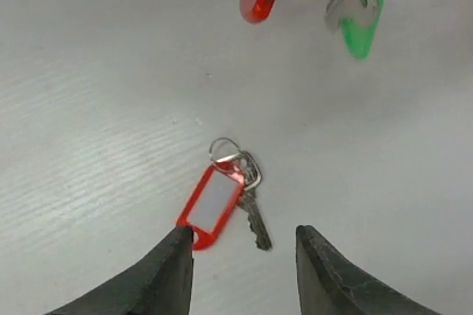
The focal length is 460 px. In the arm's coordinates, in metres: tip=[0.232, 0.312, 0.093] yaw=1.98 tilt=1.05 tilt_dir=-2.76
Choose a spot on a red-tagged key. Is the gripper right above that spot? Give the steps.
Red-tagged key: at (210, 207)
Spot straight below the gripper: (239, 242)
Error right in the picture ≈ -0.015 m
Error up in the picture ≈ 0.018 m
Picture right, in the arm's axes = (cos(yaw), sin(yaw)) = (cos(1.98), sin(1.98)) = (-0.398, 0.917)
Picture up, in the arm's axes = (-sin(yaw), cos(yaw)) = (-0.917, -0.398)
Move = error right * picture right + error up * picture up = -0.015 * (-0.398, 0.917) + 0.018 * (-0.917, -0.398) = (-0.011, -0.021) m
Target = tip + move = (0.232, 0.312) + (-0.011, -0.021) = (0.221, 0.291) m
Length of the move = sqrt((-0.011)^2 + (-0.021)^2) = 0.024 m
Lined up (within 0.02 m)? 0.024 >= 0.02, so no
